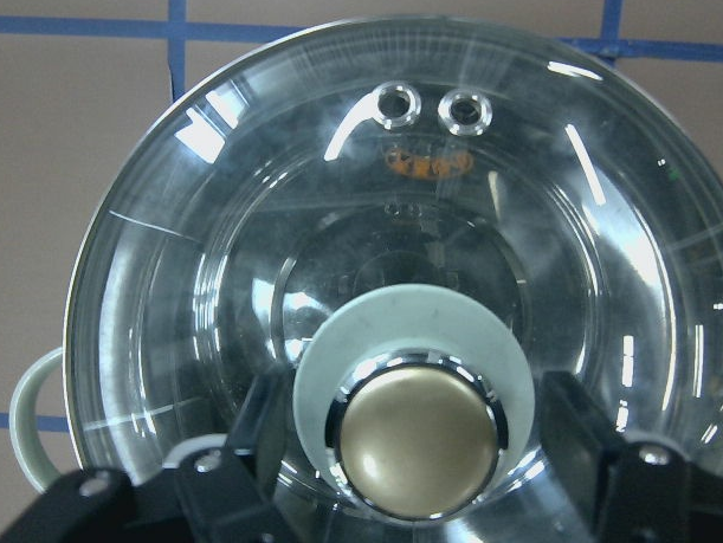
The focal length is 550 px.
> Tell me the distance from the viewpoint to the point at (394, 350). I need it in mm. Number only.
137
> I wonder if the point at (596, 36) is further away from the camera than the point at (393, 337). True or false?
True.
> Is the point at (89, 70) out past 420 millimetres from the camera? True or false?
False.
